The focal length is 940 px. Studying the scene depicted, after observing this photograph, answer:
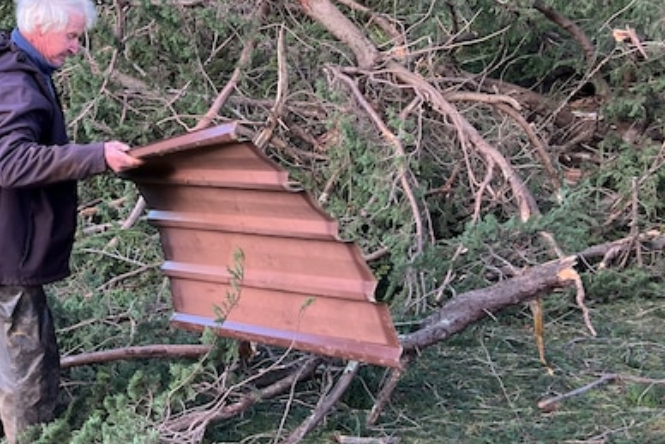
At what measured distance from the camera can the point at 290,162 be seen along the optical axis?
593cm

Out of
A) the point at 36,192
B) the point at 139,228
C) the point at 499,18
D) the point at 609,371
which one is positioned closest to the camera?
the point at 36,192

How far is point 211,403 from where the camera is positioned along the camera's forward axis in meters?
3.38

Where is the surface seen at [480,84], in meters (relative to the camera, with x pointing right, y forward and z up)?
(1.03, 6.64, 0.96)

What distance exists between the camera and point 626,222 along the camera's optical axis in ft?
19.7

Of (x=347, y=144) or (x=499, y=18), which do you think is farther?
(x=499, y=18)

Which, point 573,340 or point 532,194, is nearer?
point 573,340

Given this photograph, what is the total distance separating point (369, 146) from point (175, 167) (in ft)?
8.06

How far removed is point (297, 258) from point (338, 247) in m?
0.19

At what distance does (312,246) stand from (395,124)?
266 cm

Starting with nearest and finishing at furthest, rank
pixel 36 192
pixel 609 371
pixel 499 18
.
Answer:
pixel 36 192 → pixel 609 371 → pixel 499 18

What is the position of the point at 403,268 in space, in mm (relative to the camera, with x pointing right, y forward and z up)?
(326, 4453, -214)

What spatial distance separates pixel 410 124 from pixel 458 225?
0.67 m

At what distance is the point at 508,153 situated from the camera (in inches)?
237

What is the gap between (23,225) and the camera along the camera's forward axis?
9.24ft

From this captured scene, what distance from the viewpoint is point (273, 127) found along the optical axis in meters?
5.60

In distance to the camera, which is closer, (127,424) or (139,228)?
(127,424)

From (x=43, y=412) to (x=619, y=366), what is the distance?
8.81 feet

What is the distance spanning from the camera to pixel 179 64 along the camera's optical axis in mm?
6146

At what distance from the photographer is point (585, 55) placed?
6834 mm

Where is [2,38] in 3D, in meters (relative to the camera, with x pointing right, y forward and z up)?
(-1.04, 2.84, 0.58)

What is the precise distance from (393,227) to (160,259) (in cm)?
129

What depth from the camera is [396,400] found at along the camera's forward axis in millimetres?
3950
